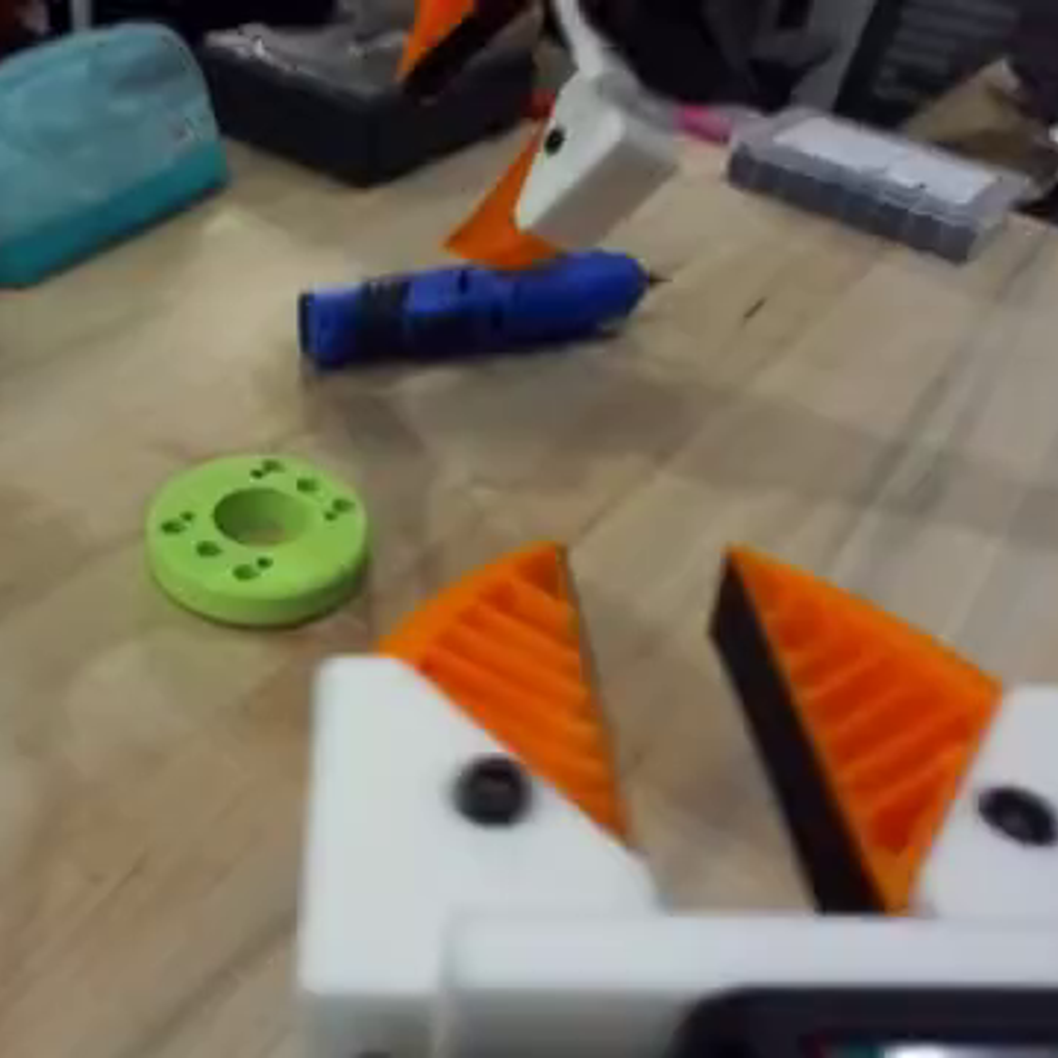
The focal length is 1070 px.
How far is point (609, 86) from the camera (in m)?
0.388
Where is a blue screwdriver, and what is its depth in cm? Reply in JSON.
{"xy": [439, 312], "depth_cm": 55.6}
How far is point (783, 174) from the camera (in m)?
0.804
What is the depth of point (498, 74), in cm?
81.7
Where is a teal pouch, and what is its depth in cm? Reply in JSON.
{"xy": [60, 148], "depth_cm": 59.2}
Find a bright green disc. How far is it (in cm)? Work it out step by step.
Location: (257, 527)
Endpoints: (145, 540), (365, 540)
Size in the image = 365 - 145 = 220 px
True size ≈ 8.4 cm
Distance from the camera = focal length × true size / size in the image = 1070 × 8.4 / 220 = 40.9 cm
